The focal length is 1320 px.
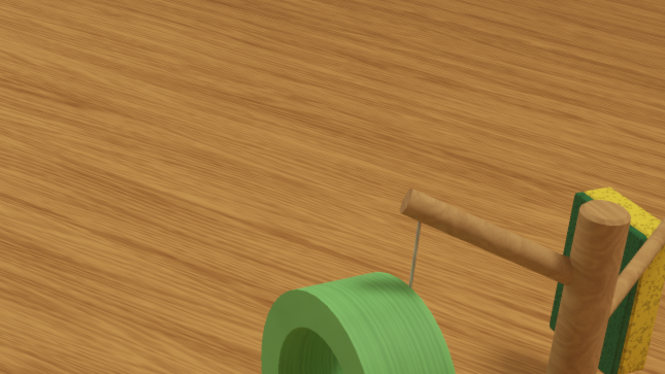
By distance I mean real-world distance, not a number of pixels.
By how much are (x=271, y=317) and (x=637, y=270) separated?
0.675 feet

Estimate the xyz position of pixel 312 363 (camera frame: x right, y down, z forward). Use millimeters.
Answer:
(-10, 93, 696)

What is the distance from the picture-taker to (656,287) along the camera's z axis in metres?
0.806

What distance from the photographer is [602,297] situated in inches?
25.24

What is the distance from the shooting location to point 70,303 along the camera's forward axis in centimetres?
92.5

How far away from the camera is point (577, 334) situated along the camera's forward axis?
0.650m

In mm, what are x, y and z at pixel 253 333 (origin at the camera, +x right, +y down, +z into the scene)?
(-55, 101, 913)

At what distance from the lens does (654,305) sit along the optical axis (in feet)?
2.665

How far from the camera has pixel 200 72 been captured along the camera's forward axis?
133.6 centimetres

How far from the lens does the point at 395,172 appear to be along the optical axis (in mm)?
1169

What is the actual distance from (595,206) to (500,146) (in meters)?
0.610

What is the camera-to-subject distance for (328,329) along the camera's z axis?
63.2cm

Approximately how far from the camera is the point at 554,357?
665 mm

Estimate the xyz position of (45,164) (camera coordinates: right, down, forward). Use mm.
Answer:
(-241, -19, 1116)
